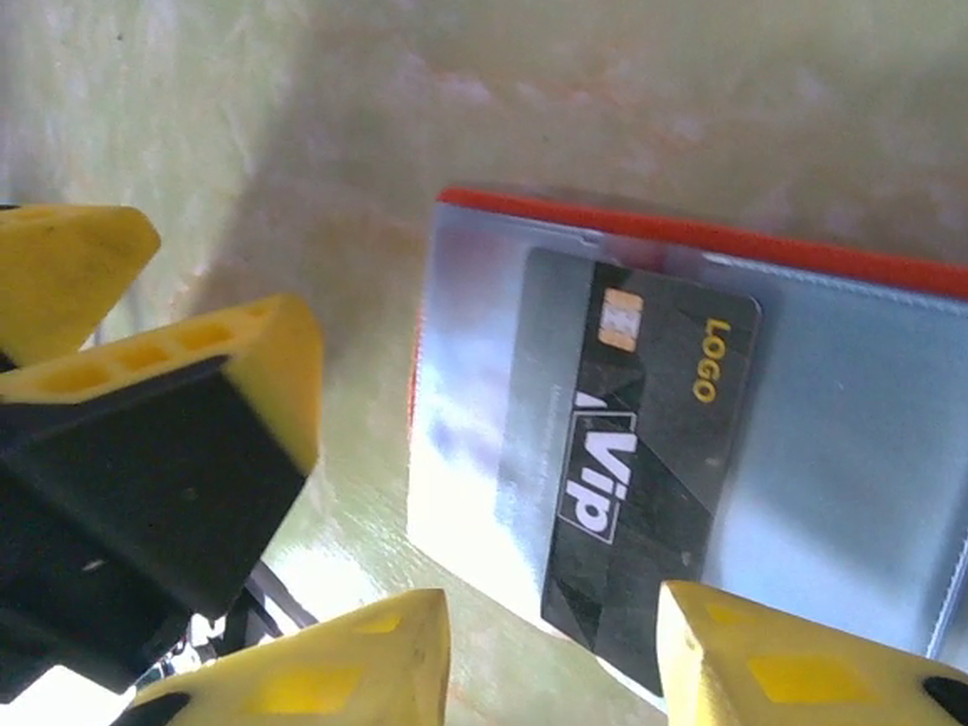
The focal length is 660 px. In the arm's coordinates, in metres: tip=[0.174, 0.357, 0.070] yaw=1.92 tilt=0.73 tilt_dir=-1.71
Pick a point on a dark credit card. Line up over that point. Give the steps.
Dark credit card: at (668, 342)
Where the gripper would land: (695, 524)
Offset right in the image: about -0.006 m
Offset up in the image: about 0.036 m
Image right, in the arm's axes = (cos(yaw), sin(yaw)) = (cos(1.92), sin(1.92)) = (-0.342, 0.940)
Image up, in the arm's axes = (-sin(yaw), cos(yaw)) = (-0.940, -0.342)
Move = offset right * image right + offset up * image up = -0.006 * (-0.342, 0.940) + 0.036 * (-0.940, -0.342) = (-0.032, -0.018) m
Goal = tip + move = (0.174, 0.357) + (-0.032, -0.018) = (0.142, 0.339) m
Length of the move = sqrt((-0.032)^2 + (-0.018)^2) = 0.037 m
Already lined up (within 0.02 m)? 0.037 >= 0.02, so no
